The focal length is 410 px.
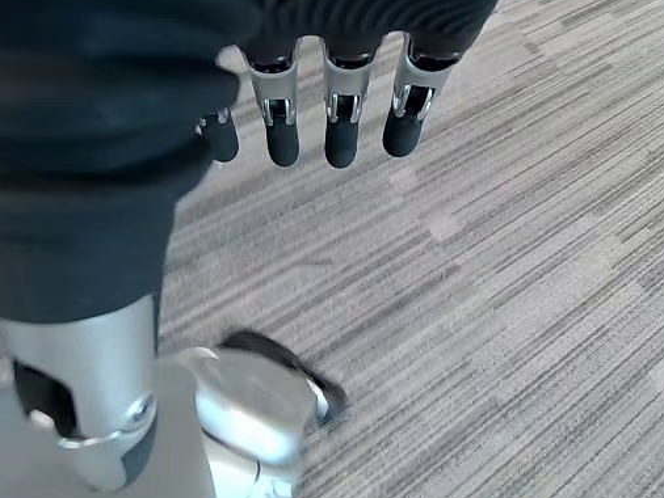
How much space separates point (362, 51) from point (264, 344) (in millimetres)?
466

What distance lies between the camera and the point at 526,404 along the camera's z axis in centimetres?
56.2

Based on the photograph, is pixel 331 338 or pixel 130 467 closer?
pixel 130 467

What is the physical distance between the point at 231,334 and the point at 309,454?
0.574 ft

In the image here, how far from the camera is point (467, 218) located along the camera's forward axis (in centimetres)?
66.3

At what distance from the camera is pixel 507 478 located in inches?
20.57

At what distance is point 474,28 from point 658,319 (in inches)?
28.90

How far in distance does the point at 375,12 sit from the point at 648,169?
0.879m

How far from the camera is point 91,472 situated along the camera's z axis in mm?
82

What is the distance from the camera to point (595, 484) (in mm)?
536

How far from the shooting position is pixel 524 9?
35.12 inches

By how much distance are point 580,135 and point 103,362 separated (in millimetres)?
877

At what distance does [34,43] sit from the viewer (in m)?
0.043

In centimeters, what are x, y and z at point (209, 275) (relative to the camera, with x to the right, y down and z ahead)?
(-16.9, 3.7, 55.3)

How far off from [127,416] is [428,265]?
22.50 inches

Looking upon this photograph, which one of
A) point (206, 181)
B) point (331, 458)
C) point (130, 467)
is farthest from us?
point (206, 181)

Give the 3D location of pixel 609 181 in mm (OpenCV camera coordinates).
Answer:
(466, -113, 737)

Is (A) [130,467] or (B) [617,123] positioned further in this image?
(B) [617,123]

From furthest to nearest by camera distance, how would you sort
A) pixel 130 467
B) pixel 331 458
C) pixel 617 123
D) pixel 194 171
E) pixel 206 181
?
pixel 617 123 → pixel 206 181 → pixel 331 458 → pixel 130 467 → pixel 194 171

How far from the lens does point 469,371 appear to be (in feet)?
1.859

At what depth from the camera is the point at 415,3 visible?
73 mm

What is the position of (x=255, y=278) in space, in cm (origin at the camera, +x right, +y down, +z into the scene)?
(-10.7, 4.1, 56.3)

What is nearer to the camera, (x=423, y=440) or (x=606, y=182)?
(x=423, y=440)
